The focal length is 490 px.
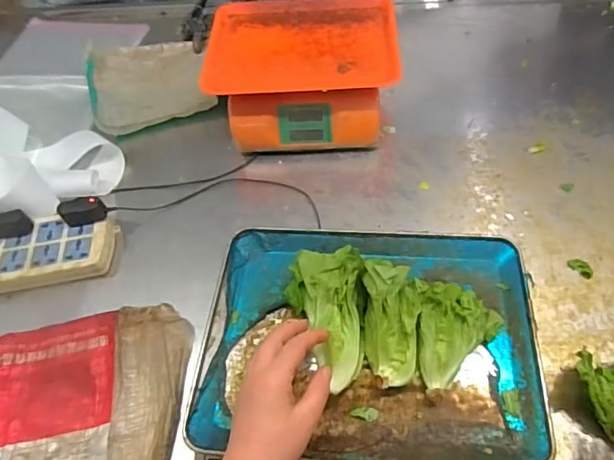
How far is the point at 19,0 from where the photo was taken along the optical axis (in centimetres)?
123.7

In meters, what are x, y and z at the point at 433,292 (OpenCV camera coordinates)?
(0.122, 0.060, 0.466)

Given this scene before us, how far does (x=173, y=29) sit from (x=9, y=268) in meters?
0.562

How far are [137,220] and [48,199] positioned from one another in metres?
0.121

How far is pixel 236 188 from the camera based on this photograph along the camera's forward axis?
2.476 feet

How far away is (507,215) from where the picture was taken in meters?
0.669

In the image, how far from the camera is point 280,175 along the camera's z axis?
76.2 centimetres

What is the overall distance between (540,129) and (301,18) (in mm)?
434

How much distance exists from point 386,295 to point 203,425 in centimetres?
20.2

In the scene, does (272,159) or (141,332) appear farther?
(272,159)

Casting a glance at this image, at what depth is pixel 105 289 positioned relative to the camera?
2.217 ft

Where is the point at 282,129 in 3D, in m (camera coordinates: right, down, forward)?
(-0.037, -0.155, 0.750)

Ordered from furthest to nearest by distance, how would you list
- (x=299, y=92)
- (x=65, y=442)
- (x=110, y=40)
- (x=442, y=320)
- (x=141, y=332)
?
(x=110, y=40), (x=299, y=92), (x=141, y=332), (x=65, y=442), (x=442, y=320)

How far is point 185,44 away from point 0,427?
69.1 cm

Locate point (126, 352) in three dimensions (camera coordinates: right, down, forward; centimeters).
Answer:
(-21.5, 14.6, 62.0)

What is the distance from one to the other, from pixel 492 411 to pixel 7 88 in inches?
38.19

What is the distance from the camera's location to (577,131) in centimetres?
73.9

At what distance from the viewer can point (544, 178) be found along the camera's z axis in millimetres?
700

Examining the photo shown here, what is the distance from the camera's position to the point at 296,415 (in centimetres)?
38.8

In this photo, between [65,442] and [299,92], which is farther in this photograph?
[299,92]

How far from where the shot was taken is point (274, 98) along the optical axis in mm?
727

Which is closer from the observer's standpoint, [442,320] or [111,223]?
[442,320]

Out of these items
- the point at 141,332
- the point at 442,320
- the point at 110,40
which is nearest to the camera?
the point at 442,320
